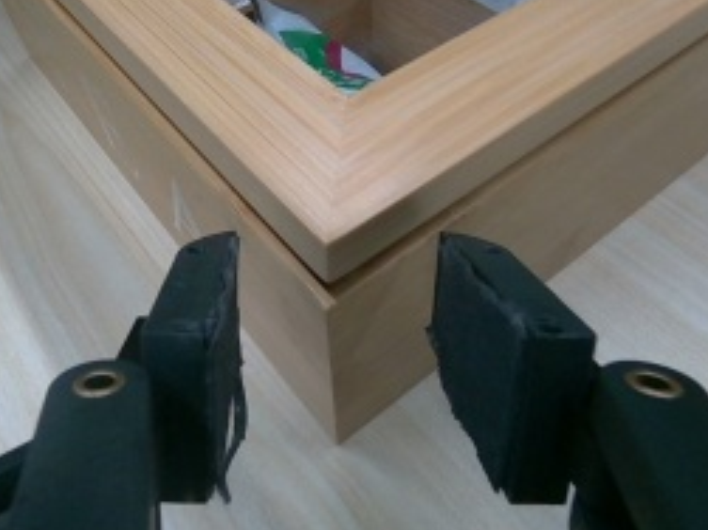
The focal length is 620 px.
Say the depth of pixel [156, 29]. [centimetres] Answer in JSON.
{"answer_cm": 12.1}
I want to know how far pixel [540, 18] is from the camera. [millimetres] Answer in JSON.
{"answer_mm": 123}
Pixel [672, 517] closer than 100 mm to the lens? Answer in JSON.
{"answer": true}
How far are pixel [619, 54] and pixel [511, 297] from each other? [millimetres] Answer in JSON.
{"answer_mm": 65}
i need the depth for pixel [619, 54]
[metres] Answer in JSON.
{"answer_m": 0.117}
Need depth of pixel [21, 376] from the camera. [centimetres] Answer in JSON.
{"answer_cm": 17.8}
